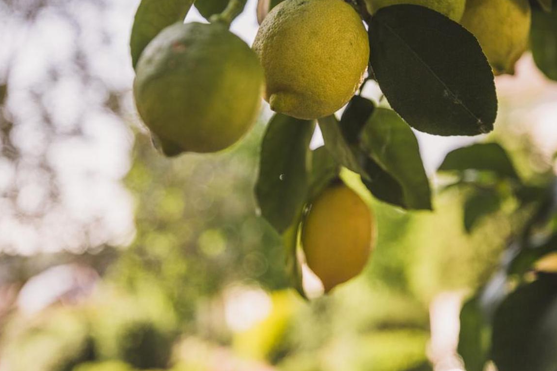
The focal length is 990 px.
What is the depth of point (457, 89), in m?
0.570
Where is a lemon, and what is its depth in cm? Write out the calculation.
Location: (198, 87)
Edge pixels: (192, 151), (202, 24)
Size in the image = √((202 − 192)² + (151 − 24)²) = 127 px
Real size ≈ 6.2 cm
Depth = focal length × real size / size in the image = 990 × 6.2 / 127 = 48.3 cm
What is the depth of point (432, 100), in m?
0.571
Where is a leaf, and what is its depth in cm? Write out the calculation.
Location: (432, 71)
Edge pixels: (377, 11), (487, 131)
Size in the image = √((487 − 377)² + (131 − 11)²) = 163 px
Real size ≈ 9.3 cm
Depth = focal length × real size / size in the image = 990 × 9.3 / 163 = 56.5 cm
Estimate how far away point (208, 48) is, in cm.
48.6
